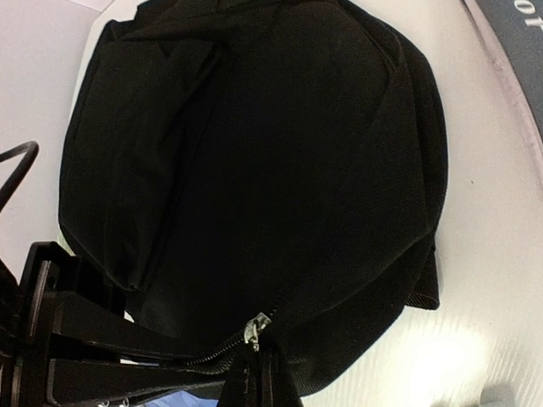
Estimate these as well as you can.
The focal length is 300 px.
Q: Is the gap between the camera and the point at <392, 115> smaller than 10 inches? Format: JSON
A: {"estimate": true}
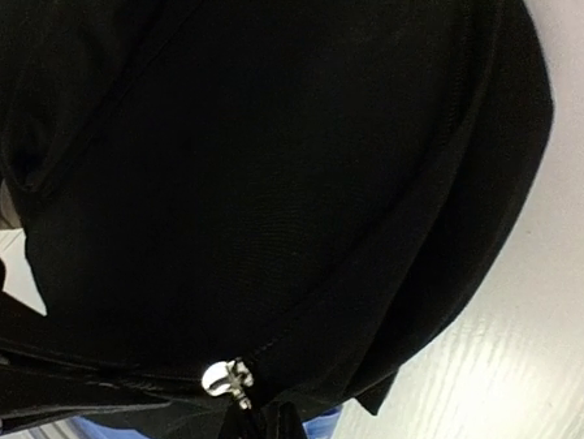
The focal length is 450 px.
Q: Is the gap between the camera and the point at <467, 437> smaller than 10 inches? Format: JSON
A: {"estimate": true}
